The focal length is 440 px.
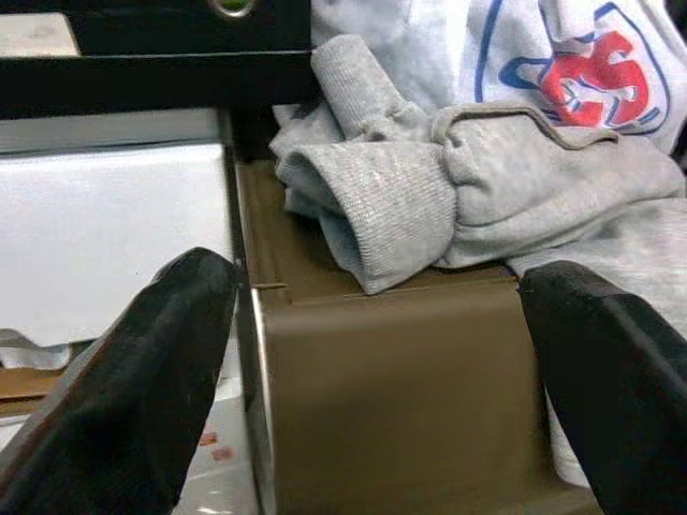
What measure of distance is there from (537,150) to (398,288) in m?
0.08

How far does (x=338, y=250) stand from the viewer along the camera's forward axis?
0.693 ft

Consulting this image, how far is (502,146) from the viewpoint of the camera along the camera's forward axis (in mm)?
178

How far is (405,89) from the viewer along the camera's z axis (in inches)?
10.50

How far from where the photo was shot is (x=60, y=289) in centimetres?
30.3

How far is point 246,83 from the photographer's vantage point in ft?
0.83

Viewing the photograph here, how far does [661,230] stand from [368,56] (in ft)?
0.60

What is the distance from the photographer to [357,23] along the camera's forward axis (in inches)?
11.09

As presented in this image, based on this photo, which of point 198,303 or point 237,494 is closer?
point 198,303

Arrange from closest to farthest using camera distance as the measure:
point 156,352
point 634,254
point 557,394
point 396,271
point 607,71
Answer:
point 156,352 → point 557,394 → point 396,271 → point 634,254 → point 607,71

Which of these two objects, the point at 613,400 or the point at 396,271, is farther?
the point at 396,271

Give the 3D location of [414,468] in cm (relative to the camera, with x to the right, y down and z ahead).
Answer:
(3.5, 10.9, 21.9)

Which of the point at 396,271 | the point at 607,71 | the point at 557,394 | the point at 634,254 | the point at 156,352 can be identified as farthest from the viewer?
the point at 607,71

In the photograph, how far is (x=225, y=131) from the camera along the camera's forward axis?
28.8 centimetres

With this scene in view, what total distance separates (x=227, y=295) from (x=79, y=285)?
0.27m

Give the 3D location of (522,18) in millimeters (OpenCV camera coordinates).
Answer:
(113, -151, 275)

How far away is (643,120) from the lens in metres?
0.29

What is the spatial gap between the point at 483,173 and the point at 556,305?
0.10 metres

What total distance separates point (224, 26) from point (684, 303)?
27.4 cm

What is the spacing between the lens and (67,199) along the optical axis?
267mm

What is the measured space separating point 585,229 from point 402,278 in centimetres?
9.3

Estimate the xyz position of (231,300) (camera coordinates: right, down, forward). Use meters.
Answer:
(-0.026, 0.011, 0.098)

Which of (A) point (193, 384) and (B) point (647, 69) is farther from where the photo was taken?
(B) point (647, 69)
